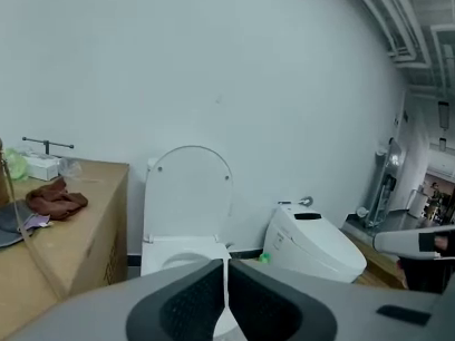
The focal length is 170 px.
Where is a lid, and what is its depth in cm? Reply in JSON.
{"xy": [190, 185], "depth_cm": 65.4}
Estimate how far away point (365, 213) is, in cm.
165.6
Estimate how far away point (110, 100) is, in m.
0.632
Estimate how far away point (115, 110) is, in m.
0.654
